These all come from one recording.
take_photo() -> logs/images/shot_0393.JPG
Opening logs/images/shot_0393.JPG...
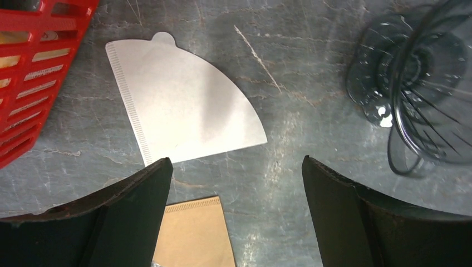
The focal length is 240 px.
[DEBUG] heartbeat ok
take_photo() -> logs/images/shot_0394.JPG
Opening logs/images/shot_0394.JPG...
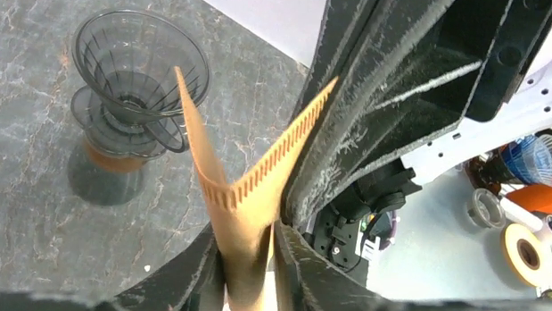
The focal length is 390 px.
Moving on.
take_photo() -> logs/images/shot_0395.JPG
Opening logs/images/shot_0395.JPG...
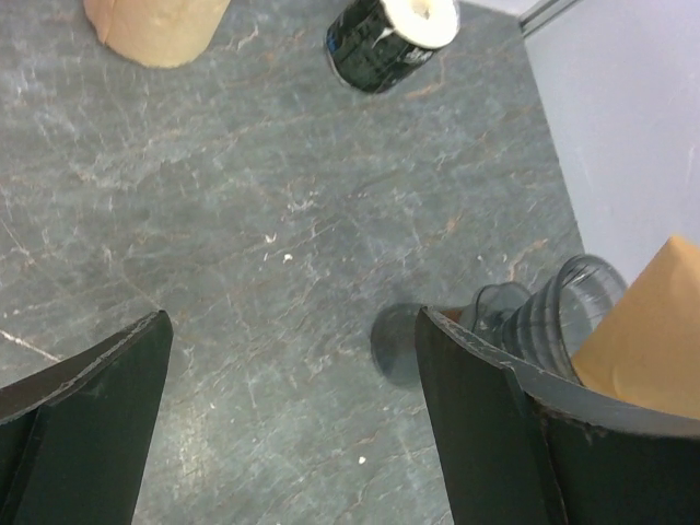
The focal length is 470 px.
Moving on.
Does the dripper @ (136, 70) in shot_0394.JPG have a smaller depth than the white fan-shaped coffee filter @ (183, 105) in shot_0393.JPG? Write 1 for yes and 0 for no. 0
